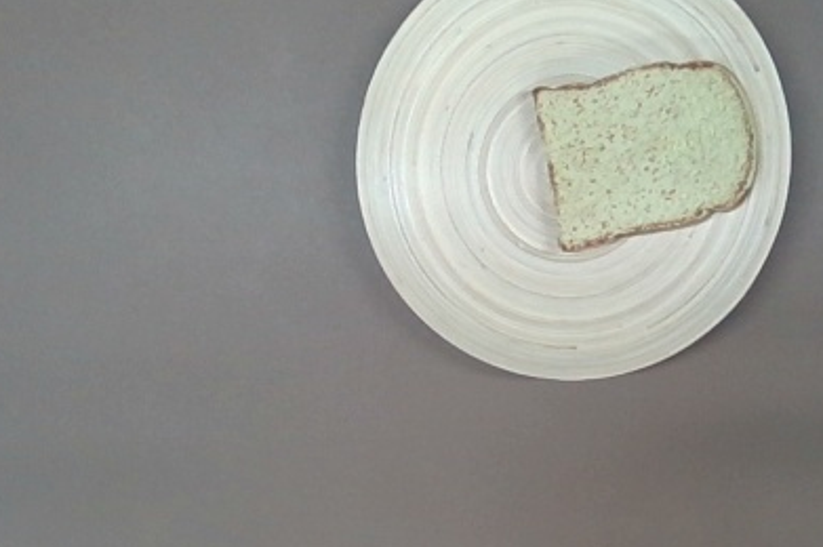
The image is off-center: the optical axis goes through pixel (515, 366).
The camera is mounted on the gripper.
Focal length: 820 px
Write the position of the bread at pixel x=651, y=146 relative to the camera as x, y, z, in centimetres, using the axes x right, y down, z forward.
[9.4, -15.3, 56.5]
